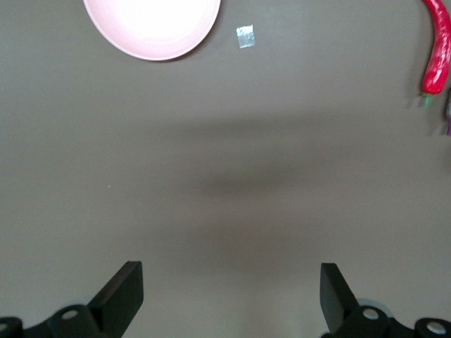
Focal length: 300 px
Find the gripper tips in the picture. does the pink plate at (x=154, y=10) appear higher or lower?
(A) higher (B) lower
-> (A)
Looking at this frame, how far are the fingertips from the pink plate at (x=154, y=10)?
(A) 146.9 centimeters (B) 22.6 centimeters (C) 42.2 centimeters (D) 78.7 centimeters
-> (C)
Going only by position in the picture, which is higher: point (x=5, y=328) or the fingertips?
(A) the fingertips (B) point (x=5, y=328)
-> (A)
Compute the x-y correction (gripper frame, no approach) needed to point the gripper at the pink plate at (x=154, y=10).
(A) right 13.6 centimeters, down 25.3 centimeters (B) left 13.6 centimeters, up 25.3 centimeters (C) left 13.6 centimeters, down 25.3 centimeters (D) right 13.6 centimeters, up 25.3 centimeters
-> (B)
